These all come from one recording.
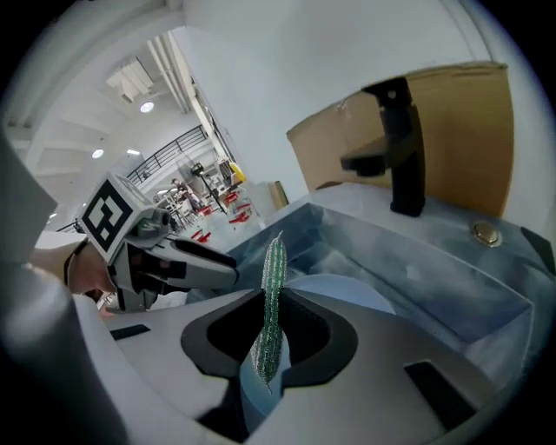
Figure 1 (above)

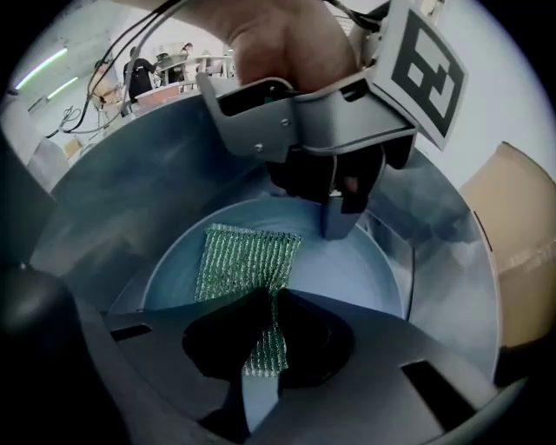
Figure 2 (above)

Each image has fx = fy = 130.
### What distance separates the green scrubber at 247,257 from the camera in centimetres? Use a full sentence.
The estimated depth of the green scrubber at 247,257 from the camera is 9.9 centimeters.

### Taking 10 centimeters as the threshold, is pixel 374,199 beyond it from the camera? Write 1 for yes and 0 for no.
1

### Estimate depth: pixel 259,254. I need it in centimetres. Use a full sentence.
The estimated depth of pixel 259,254 from the camera is 10.1 centimeters.

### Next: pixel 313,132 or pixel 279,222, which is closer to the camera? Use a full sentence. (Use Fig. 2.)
Of pixel 279,222 and pixel 313,132, the one nearer the lens is pixel 313,132.

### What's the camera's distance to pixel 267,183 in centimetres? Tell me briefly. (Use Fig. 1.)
Measured from the camera, pixel 267,183 is 97.6 centimeters away.

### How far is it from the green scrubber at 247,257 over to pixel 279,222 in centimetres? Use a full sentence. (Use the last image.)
A string stretched from the green scrubber at 247,257 to pixel 279,222 would measure 5.9 centimeters.

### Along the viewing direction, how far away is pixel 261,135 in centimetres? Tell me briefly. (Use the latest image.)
The distance from the camera to pixel 261,135 is 9.0 centimeters.

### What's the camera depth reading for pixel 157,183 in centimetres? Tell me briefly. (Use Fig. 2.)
The distance between the lens and pixel 157,183 is 9.9 centimeters.

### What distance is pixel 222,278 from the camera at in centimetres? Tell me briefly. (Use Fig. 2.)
The image puts pixel 222,278 at a depth of 9.1 centimeters.

